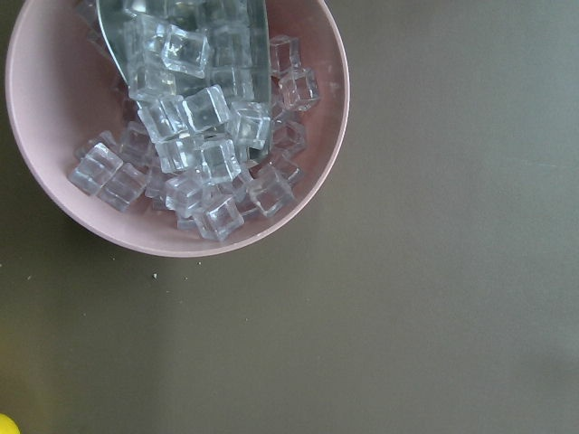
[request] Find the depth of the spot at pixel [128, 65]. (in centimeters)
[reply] about 25.3 cm
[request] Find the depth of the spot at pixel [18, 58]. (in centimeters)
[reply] about 23.9 cm
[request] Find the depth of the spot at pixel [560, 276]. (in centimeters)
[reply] about 37.4 cm
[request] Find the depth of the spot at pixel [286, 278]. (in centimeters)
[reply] about 35.2 cm
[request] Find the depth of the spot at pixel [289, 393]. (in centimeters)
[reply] about 35.6 cm
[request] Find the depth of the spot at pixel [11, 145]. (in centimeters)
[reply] about 32.7 cm
